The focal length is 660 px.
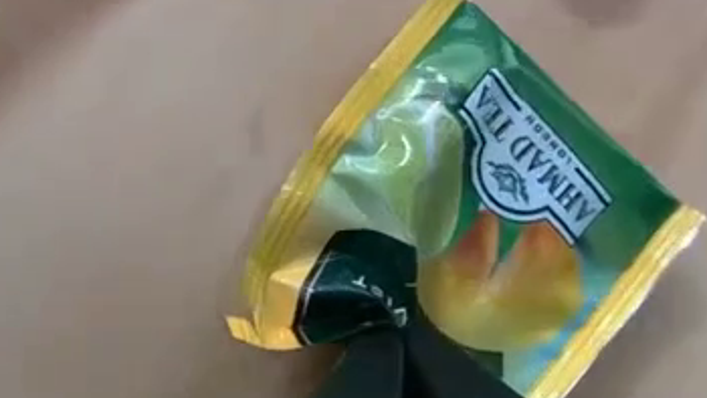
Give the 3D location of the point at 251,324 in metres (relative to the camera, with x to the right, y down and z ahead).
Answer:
(-0.016, 0.020, 0.101)

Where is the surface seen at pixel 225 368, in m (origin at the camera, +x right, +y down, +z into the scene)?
(-0.020, 0.026, 0.098)

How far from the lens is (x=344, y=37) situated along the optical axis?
0.12 metres

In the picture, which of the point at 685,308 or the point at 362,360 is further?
the point at 685,308

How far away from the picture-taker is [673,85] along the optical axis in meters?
0.14

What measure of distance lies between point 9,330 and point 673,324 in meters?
0.12

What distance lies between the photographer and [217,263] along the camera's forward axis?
0.333 ft

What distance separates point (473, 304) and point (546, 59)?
0.168 ft

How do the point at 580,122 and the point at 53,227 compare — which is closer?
the point at 53,227

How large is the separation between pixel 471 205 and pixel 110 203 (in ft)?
0.19

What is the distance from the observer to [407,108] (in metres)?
0.11

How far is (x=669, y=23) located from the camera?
140 millimetres

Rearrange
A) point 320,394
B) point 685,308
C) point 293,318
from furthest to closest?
point 685,308, point 293,318, point 320,394

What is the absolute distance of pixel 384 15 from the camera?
119 millimetres

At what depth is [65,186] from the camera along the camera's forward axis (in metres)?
0.10

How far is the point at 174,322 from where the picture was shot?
9.8 centimetres

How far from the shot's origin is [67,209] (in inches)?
3.79

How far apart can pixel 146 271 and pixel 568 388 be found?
0.07 metres

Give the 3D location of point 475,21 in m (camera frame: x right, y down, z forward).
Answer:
(0.021, -0.031, 0.117)

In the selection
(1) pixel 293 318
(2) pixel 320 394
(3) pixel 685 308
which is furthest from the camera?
(3) pixel 685 308

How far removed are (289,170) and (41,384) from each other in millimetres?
49

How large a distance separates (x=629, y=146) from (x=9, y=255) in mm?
112

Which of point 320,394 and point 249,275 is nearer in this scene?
point 320,394
